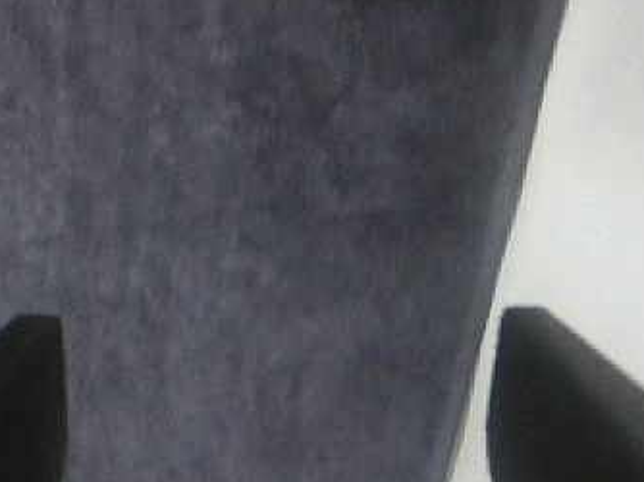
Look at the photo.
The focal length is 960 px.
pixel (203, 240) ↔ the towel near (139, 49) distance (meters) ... 0.06
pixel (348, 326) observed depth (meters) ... 0.28
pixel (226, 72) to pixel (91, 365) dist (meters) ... 0.12
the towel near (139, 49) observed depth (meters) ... 0.27
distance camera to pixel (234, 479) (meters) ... 0.32
